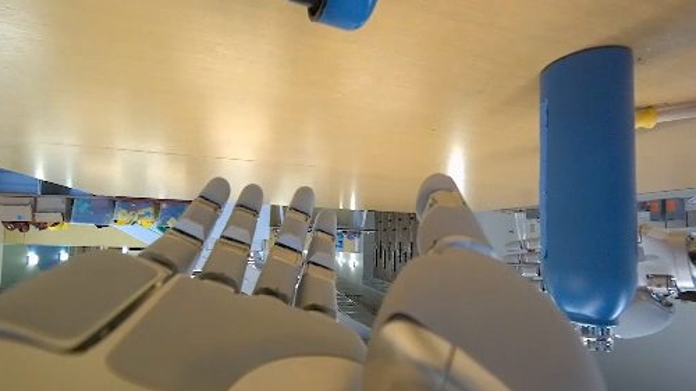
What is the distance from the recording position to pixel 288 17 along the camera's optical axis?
9.19 inches

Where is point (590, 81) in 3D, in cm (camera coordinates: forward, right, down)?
(27.6, 19.4, -8.3)

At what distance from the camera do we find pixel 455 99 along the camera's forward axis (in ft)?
1.189

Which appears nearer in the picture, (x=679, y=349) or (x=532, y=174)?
(x=532, y=174)

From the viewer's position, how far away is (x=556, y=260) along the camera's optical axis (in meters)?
0.288

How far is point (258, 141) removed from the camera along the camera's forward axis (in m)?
0.498

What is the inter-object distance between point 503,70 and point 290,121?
0.246 meters

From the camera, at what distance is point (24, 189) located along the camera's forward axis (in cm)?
358.7

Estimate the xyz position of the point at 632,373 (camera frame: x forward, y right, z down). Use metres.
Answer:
(3.078, 2.704, 1.588)

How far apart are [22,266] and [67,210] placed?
131.4cm

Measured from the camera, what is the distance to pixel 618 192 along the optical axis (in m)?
0.269

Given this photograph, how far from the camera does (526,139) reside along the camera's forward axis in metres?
0.494

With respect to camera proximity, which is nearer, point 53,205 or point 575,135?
point 575,135

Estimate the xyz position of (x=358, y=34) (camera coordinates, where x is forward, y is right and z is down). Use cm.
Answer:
(25.3, 0.6, -11.5)

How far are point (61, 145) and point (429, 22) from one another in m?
0.648

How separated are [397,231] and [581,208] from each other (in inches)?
231.70

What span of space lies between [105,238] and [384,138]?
5325 mm

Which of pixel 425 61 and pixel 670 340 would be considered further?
pixel 670 340

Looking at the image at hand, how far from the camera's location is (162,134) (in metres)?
0.469

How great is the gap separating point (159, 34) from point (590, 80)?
0.350 metres

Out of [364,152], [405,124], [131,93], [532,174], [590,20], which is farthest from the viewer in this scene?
[532,174]

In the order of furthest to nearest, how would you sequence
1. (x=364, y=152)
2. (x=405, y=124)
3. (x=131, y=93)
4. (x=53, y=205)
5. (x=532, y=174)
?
(x=53, y=205), (x=532, y=174), (x=364, y=152), (x=405, y=124), (x=131, y=93)

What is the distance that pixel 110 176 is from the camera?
77.6 cm
